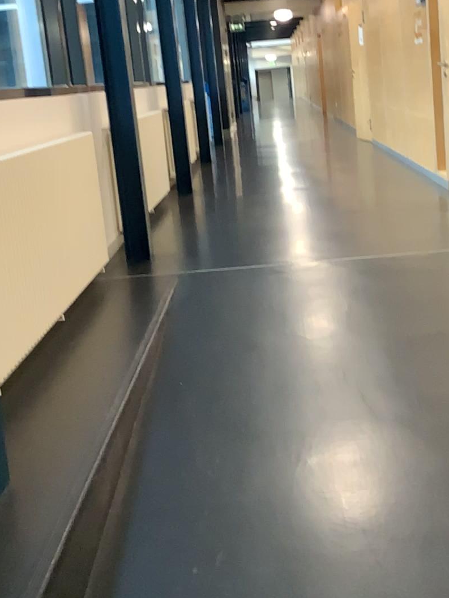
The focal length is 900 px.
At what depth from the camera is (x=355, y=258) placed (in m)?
4.90

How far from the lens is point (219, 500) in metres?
2.79

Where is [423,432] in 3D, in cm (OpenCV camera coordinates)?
(67, 45, 306)

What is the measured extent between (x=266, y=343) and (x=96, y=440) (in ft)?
3.98

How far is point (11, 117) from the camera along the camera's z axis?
3.93 metres

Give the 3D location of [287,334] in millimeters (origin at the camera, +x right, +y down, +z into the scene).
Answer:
(279, 156, 3992)

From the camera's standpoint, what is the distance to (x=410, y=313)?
13.4ft

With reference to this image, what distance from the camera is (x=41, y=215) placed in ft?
12.5

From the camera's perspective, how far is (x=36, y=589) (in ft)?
6.89

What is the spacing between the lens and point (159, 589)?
2.41m

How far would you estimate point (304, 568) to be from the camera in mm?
2427

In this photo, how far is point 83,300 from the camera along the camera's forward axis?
4.46 meters

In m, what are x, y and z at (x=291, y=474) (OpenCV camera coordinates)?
(0.21, 0.55, 2.90)
